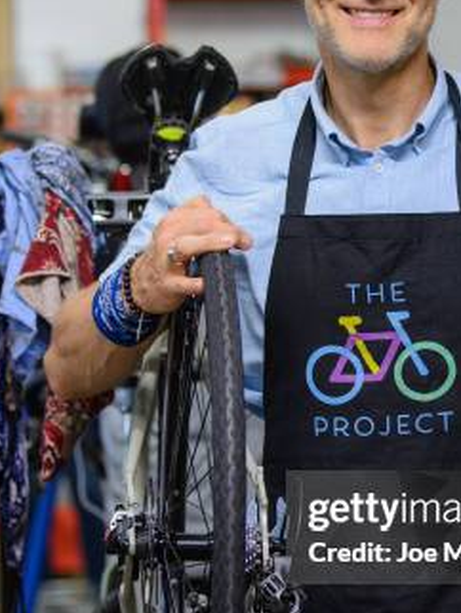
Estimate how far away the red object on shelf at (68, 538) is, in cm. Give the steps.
Endpoints: (62, 499), (68, 577)
Physical size ≈ 27.5 cm
Size in the image = √((68 − 62)² + (577 − 499)²) = 78 px
Focal length ≈ 1940 px
Depth = focal length × physical size / size in the image = 1940 × 27.5 / 78 = 684.0 cm
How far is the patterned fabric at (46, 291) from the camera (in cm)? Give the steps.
Endpoints: (46, 191), (53, 475)
Physical size ≈ 37.9 cm
Size in the image = √((53 − 46)² + (475 − 191)²) = 284 px
Depth = focal length × physical size / size in the image = 1940 × 37.9 / 284 = 258.9 cm
